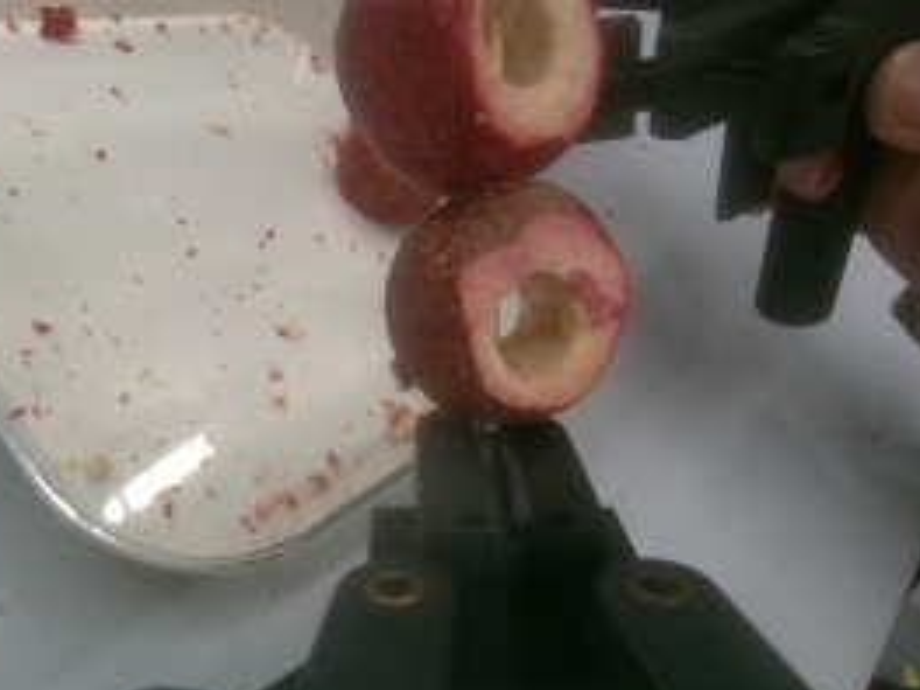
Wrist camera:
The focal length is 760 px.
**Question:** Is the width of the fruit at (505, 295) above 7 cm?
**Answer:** No.

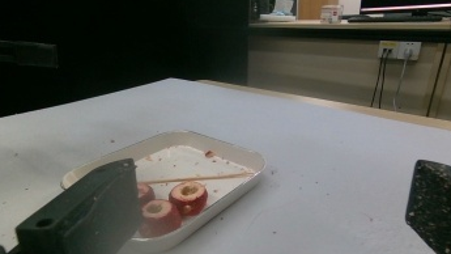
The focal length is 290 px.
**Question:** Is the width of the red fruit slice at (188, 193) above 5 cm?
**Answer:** No.

